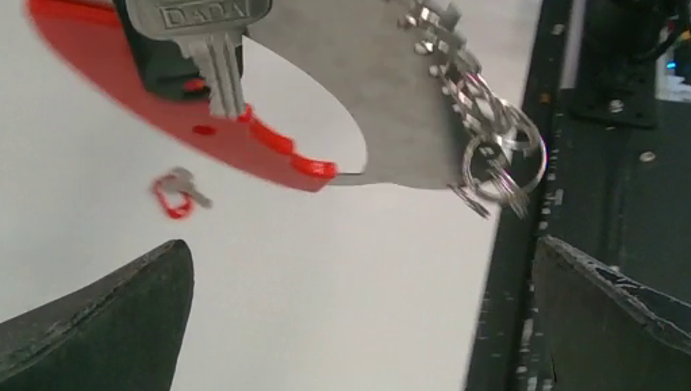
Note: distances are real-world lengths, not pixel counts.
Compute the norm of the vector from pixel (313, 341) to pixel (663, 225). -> 28.4 cm
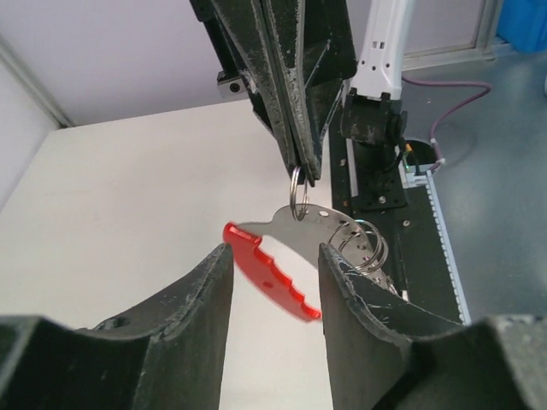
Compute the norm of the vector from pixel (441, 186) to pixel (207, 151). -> 44.7 cm
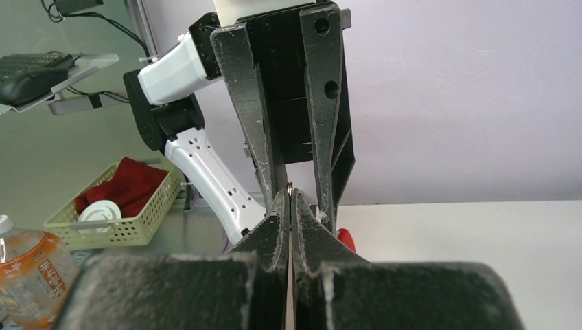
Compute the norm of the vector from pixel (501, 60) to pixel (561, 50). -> 10.7 cm
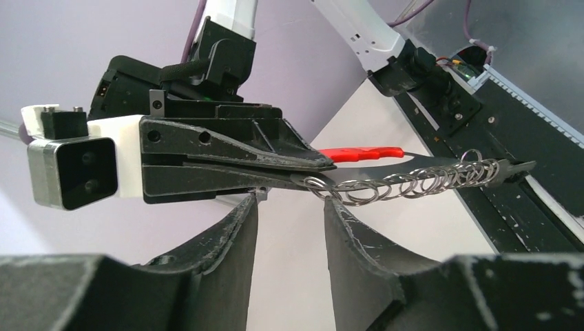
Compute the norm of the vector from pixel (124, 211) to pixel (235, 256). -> 93.9 cm
